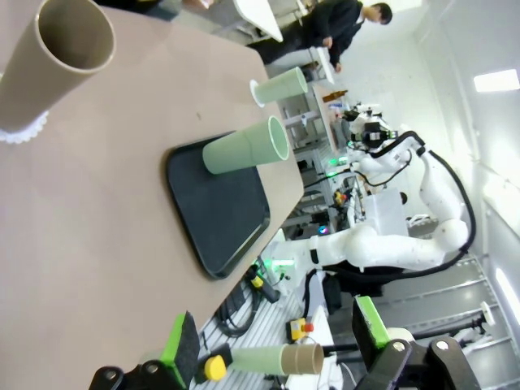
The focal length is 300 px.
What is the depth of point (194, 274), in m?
0.496
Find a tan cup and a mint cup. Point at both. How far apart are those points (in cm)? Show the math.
Tan cup: pixel (66, 45), depth: about 22.3 cm
Mint cup: pixel (261, 144), depth: about 52.5 cm
Gap in the image plane: about 20.5 cm
Depth gap = 52.5 - 22.3 = 30.2 cm
Straight-line distance = sqrt(gap in the image plane^2 + depth gap^2) = sqrt(20.5^2 + 30.2^2) = 36.5 cm
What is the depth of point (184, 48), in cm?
60.8
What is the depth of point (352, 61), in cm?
421.0
